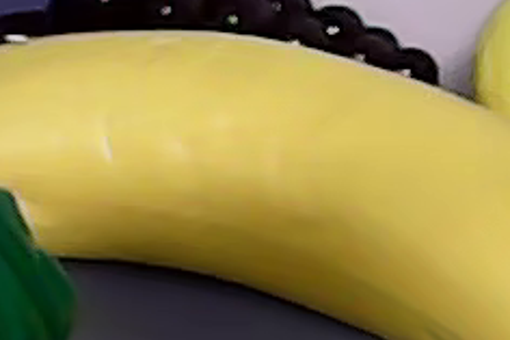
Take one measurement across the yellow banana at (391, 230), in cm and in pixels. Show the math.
Physical size ≈ 3.5 cm
Edge pixels: (356, 325), (443, 92)
Size in the image = sqrt((443 - 356)^2 + (325 - 92)^2) = 249 px
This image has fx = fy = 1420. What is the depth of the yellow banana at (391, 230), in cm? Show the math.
Distance = focal length * physical size / size in the image = 1420 * 3.5 / 249 = 20.0 cm
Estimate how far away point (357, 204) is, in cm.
18.8
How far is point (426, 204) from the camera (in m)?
0.183
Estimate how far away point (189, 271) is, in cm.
22.1
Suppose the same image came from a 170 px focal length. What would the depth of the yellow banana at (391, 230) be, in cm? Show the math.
Distance = focal length * physical size / size in the image = 170 * 3.5 / 249 = 2.4 cm
